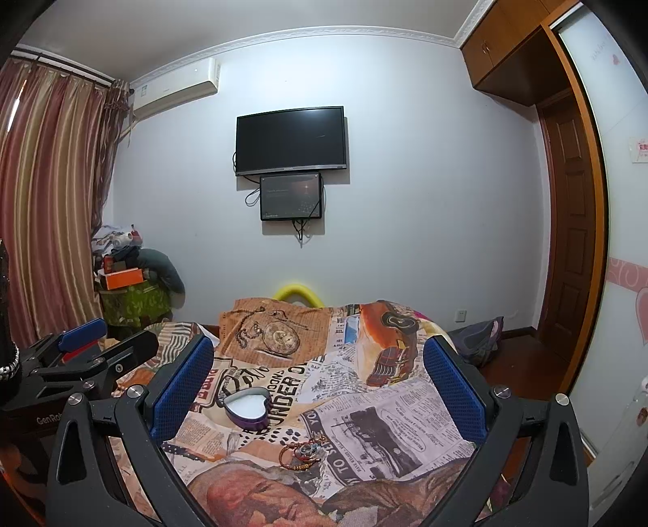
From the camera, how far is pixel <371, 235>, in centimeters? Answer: 159.6 centimeters
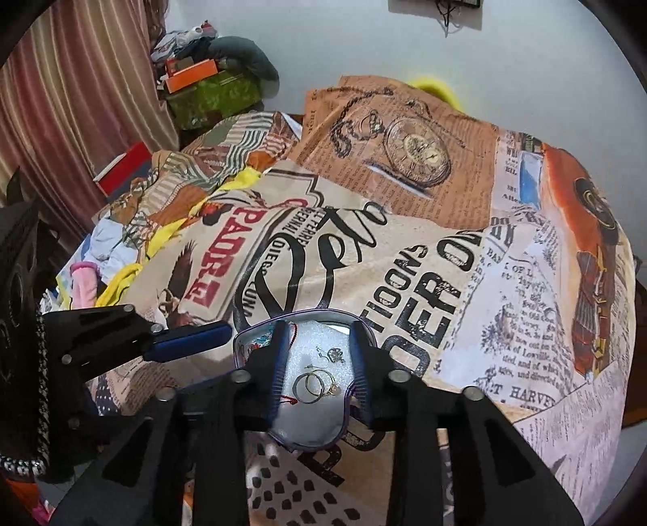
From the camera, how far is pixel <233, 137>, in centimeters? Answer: 80.6 centimeters
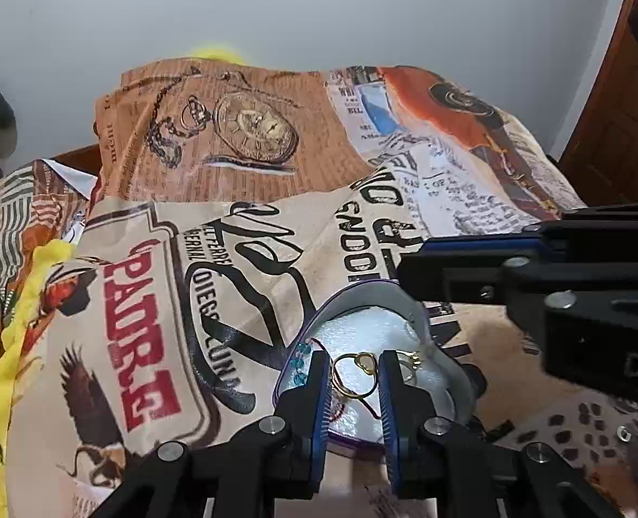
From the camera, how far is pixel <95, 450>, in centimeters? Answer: 13.4 centimeters
